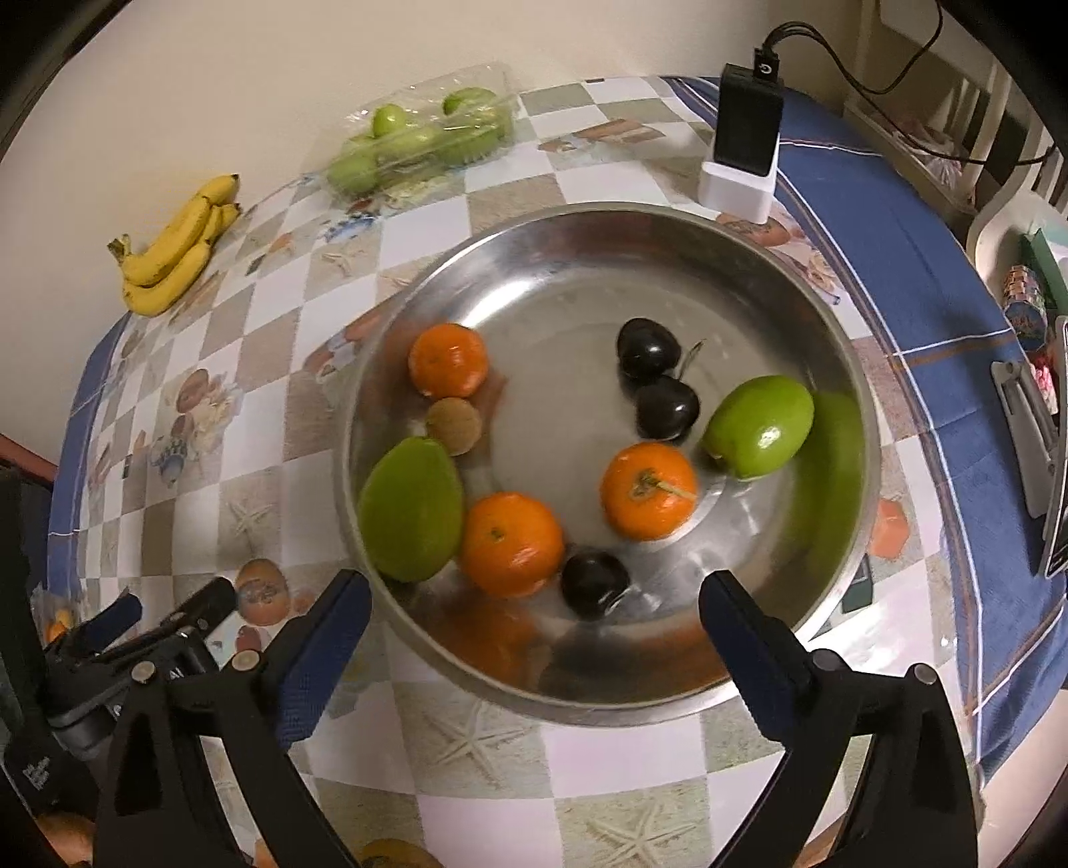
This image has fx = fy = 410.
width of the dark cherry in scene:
2.7 centimetres
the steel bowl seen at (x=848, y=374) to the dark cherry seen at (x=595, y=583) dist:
14.0 centimetres
